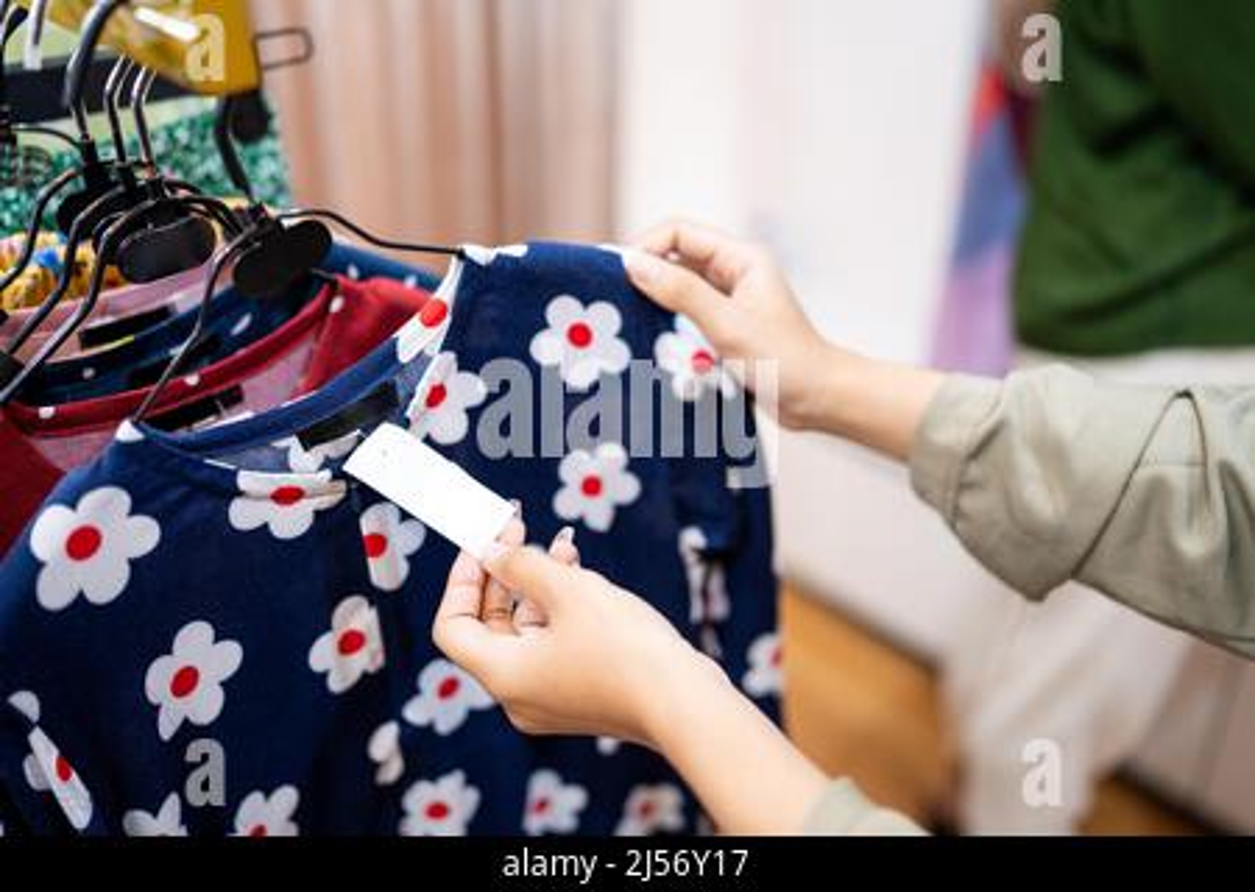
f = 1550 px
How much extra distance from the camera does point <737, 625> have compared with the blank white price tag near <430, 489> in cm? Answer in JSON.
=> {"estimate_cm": 18.9}
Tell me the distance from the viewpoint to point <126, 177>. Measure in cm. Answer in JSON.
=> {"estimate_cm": 72.7}
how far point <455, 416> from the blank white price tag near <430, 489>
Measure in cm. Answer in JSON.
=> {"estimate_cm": 5.9}
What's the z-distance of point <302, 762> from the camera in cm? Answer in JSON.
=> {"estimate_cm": 82.5}
